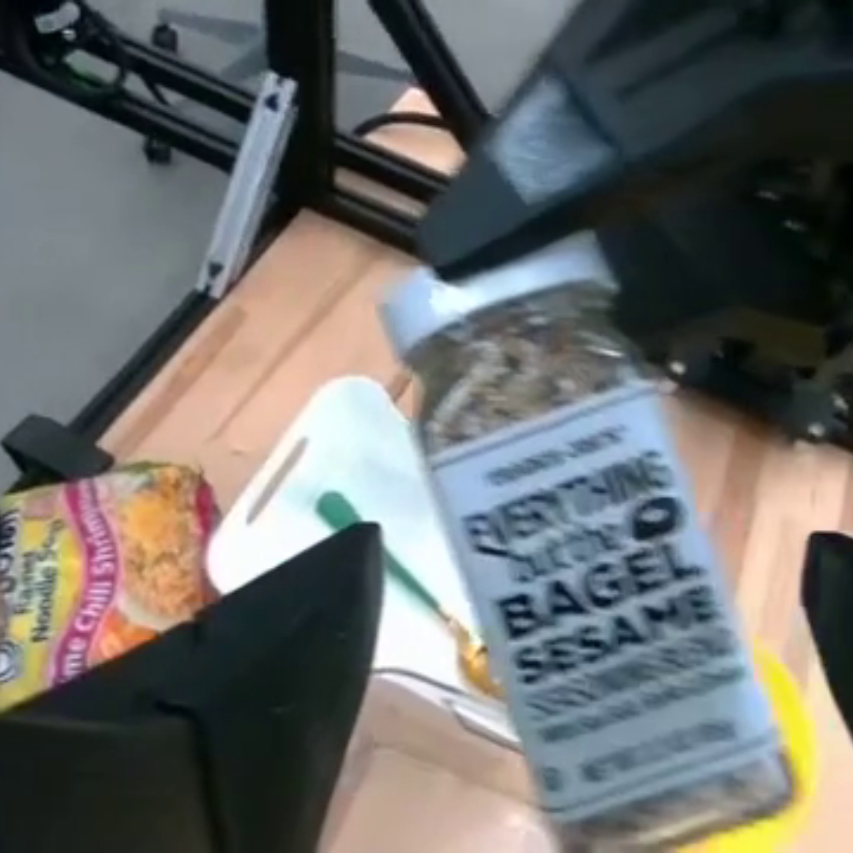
If the arm adds an item to the right end of the row formed by the jar lid at (427, 304) and the small jar at (650, 735), which one does it go next to, the jar lid at (427, 304) or the small jar at (650, 735)?
a: the small jar
b: the jar lid
a: the small jar

Of the jar lid at (427, 304) or the small jar at (650, 735), which would a left-moving sweep hit last?
a: the small jar
b: the jar lid
b: the jar lid

